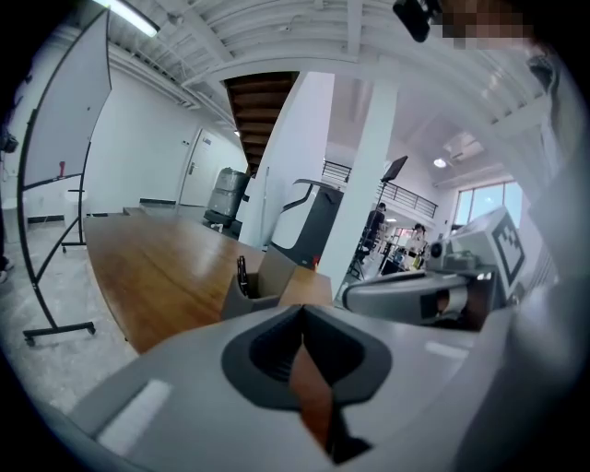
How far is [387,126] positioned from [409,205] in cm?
665.1

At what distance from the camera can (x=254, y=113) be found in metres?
1.84

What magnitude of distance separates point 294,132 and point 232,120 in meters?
2.30

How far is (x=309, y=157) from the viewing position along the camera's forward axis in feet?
7.44

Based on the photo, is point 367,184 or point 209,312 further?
point 367,184

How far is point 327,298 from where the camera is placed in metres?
0.45

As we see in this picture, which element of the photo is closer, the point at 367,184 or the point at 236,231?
the point at 367,184

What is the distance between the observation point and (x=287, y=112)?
1.15 meters

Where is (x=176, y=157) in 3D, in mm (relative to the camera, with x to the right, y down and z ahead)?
(-2570, -1690, 2186)

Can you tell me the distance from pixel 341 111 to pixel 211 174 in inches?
176.92

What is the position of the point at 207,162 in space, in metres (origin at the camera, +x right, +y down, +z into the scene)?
(-2.326, -1.923, 3.039)

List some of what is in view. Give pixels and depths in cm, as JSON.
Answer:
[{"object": "holder", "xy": [264, 282], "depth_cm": 25.3}]

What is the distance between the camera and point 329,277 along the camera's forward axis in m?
0.62

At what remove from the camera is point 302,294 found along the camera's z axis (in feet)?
1.41

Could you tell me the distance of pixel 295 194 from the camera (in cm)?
146.5

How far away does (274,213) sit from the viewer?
1.70 metres

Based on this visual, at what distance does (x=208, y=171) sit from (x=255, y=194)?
302.6cm

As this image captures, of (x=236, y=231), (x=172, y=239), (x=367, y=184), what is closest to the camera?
(x=172, y=239)
